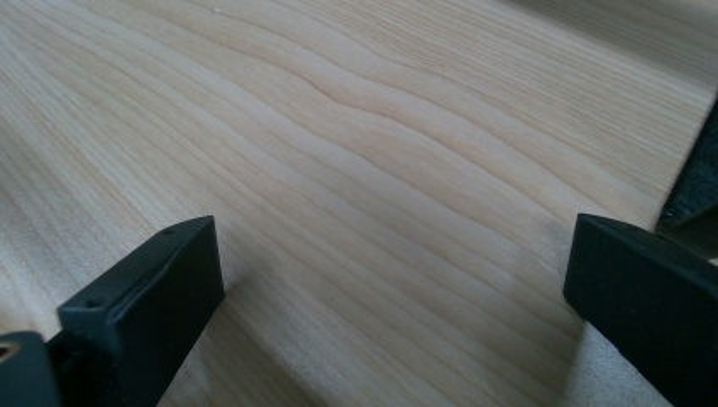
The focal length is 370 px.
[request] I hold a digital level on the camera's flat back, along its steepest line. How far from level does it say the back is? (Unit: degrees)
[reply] ~28 deg
